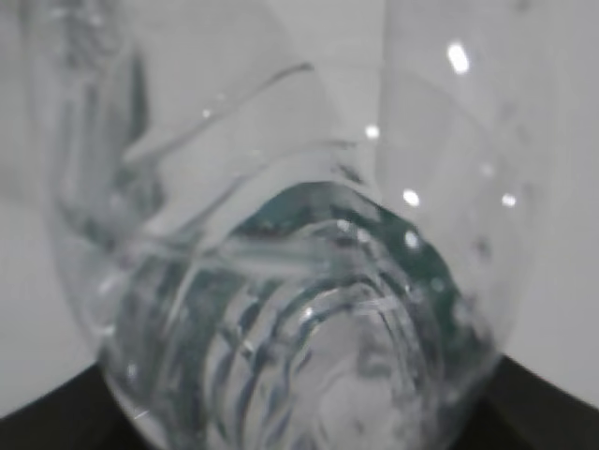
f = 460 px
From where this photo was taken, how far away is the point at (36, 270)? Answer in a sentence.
Looking through the camera, the point at (36, 270) is about 23.0 cm away.
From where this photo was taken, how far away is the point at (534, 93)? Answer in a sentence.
Looking through the camera, the point at (534, 93) is about 43.0 cm away.
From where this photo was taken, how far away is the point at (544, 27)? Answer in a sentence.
Looking through the camera, the point at (544, 27) is about 44.0 cm away.
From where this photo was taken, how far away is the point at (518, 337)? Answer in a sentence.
Looking through the camera, the point at (518, 337) is about 41.1 cm away.
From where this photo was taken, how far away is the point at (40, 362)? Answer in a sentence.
Looking through the camera, the point at (40, 362) is about 22.8 cm away.
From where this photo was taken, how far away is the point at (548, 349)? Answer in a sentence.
Looking through the camera, the point at (548, 349) is about 39.6 cm away.
